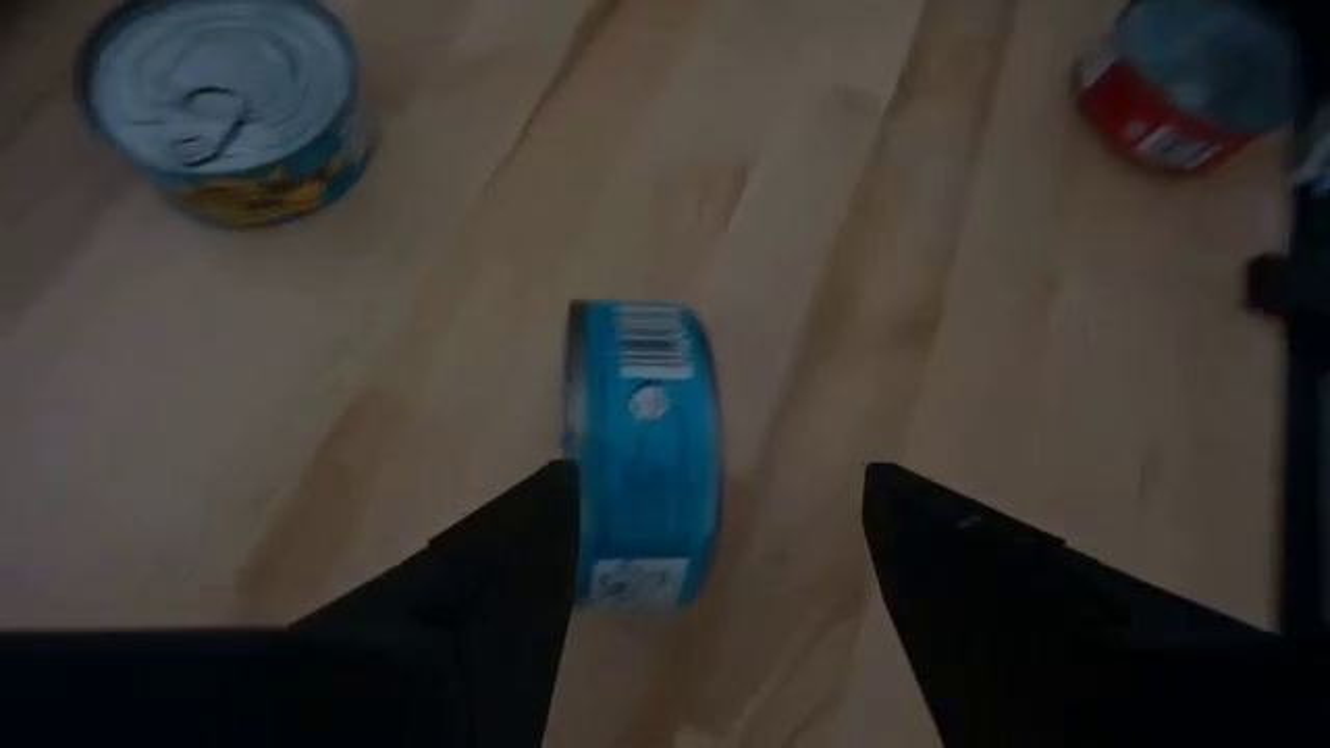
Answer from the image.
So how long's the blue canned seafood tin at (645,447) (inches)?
3.0
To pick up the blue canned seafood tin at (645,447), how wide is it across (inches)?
1.4
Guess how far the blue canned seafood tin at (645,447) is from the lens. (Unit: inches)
5.9
